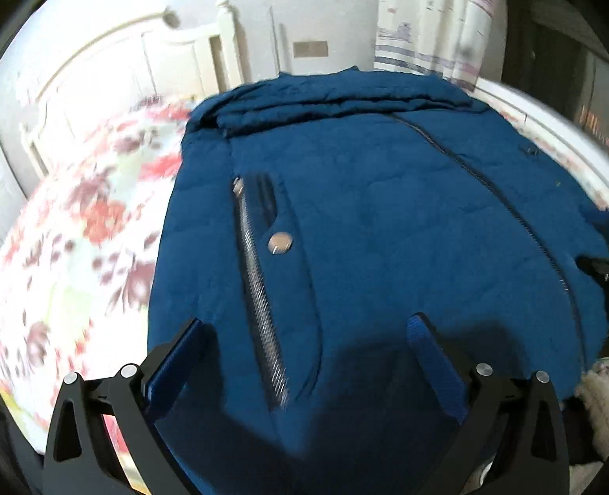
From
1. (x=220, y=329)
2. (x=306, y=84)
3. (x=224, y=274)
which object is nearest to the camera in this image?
(x=220, y=329)

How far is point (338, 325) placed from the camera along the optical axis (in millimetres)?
106

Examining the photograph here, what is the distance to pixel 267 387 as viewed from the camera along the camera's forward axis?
0.092 meters

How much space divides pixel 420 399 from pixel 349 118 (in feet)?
0.830

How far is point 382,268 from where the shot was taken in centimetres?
12.2

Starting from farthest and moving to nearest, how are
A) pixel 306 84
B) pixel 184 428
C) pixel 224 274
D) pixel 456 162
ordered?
pixel 306 84, pixel 456 162, pixel 224 274, pixel 184 428

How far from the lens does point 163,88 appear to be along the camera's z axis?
2.837 feet

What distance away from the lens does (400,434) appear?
7.1cm

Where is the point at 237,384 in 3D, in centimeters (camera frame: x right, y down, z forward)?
(-3.0, 6.1, 9.3)

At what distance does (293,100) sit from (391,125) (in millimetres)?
111

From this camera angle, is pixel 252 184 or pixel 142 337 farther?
pixel 252 184

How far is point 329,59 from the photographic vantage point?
3.147 ft

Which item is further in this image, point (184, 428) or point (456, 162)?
point (456, 162)

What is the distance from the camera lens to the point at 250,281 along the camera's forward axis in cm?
12.8

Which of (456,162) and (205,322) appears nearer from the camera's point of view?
(205,322)

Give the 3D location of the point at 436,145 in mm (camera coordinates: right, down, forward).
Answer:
(119, -93, 181)

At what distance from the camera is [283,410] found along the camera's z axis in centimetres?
8.4

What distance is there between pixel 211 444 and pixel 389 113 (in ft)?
1.068

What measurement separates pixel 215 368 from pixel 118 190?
26.0 centimetres

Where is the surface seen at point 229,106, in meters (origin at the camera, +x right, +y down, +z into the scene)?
(-0.087, -0.164, 0.239)

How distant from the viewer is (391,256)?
0.415ft

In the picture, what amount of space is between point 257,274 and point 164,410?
0.279ft

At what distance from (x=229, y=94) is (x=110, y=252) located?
0.219m
